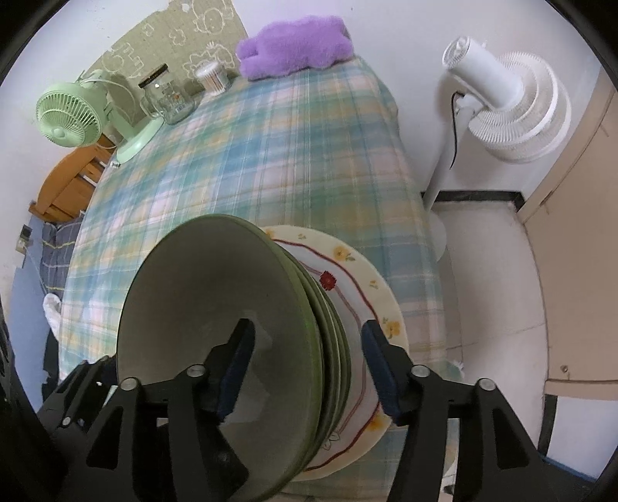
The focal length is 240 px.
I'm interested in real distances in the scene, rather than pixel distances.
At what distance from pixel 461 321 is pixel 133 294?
1000 millimetres

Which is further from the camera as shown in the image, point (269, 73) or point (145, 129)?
point (145, 129)

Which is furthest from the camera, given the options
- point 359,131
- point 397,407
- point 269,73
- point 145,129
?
point 145,129

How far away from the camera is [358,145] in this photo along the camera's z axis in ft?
0.829

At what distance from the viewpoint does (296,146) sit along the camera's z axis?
0.275m

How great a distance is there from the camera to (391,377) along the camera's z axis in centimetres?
7.6

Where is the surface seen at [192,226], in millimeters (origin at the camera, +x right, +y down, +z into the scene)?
(-57, -19, 107)

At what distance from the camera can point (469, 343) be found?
74.5 cm

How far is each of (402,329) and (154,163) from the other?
482 millimetres

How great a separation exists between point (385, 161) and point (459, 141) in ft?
1.179

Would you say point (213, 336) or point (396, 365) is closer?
point (396, 365)

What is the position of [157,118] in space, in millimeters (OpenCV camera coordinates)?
(-372, -361, 417)

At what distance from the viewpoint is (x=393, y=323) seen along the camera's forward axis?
0.466ft

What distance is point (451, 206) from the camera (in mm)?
928

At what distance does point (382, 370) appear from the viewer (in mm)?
83

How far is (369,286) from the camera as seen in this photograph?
15.2 centimetres

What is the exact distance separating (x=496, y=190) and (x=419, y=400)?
118.3cm

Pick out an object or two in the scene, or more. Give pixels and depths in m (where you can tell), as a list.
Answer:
- white standing fan (502, 104)
- wooden chair (70, 182)
- stacked green-rimmed ceramic bowls (216, 309): 0.132 m
